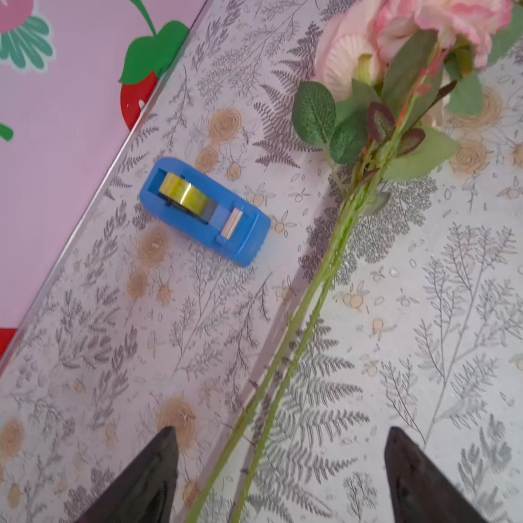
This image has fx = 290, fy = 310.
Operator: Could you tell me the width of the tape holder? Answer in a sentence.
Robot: I'd say 51 mm.
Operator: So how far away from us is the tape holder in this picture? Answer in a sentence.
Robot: The tape holder sits about 245 mm away.
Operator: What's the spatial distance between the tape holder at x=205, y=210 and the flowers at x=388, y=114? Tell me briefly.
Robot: Estimated: 154 mm.
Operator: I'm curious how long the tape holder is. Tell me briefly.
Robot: 119 mm.
